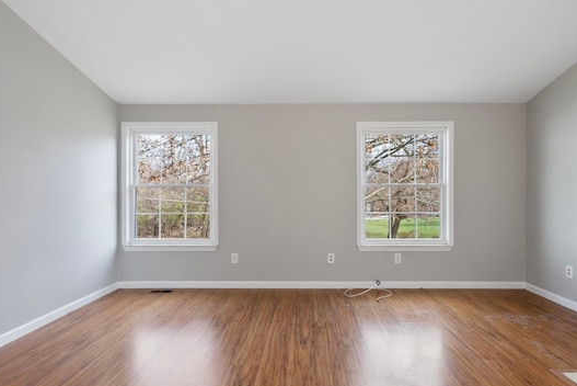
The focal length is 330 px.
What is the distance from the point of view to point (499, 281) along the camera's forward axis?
12.6 ft

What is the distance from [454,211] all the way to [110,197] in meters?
4.17

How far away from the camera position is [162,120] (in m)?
4.18

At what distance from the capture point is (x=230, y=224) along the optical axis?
408 centimetres

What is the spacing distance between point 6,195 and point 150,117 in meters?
1.84

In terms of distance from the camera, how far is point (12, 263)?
274 centimetres

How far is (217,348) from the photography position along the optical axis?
2429 millimetres

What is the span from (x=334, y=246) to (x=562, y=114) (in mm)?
2851

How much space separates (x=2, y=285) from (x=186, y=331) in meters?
1.43

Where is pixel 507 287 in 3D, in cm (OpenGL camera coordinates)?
(269, -116, -381)

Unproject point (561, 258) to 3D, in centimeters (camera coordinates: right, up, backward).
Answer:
(291, -69, -327)

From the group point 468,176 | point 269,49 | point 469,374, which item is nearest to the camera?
point 469,374

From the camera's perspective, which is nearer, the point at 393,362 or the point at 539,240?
the point at 393,362

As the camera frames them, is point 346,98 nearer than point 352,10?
No

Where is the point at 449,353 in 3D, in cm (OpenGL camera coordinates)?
(116, -115, -225)

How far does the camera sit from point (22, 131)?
9.30ft

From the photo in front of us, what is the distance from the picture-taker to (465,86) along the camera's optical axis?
11.7 ft

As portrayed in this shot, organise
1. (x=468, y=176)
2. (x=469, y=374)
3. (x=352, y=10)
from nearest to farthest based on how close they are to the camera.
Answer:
(x=469, y=374), (x=352, y=10), (x=468, y=176)

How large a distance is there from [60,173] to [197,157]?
1.43m

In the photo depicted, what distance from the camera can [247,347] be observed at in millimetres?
2432

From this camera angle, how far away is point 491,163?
386cm

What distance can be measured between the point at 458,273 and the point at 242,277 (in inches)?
105

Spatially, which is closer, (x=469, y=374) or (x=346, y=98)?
(x=469, y=374)
